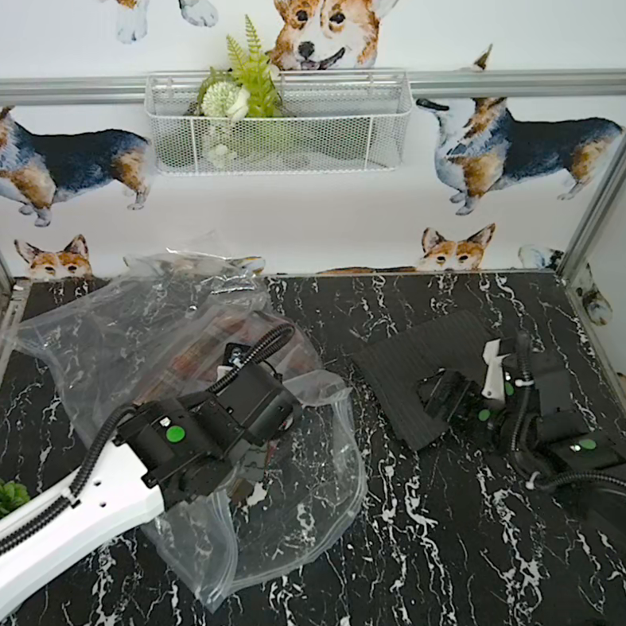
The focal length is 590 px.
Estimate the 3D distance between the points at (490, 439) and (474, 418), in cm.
3.5
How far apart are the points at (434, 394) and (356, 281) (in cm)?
51.1
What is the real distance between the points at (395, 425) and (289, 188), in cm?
47.7
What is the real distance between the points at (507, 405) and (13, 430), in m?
0.79
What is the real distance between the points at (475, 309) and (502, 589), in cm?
54.0
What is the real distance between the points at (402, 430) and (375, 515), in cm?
14.9
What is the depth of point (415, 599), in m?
0.84
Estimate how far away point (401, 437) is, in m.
0.98
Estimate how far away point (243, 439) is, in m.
0.56
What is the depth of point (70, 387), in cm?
107.1
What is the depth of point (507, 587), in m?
0.85
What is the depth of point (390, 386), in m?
1.05
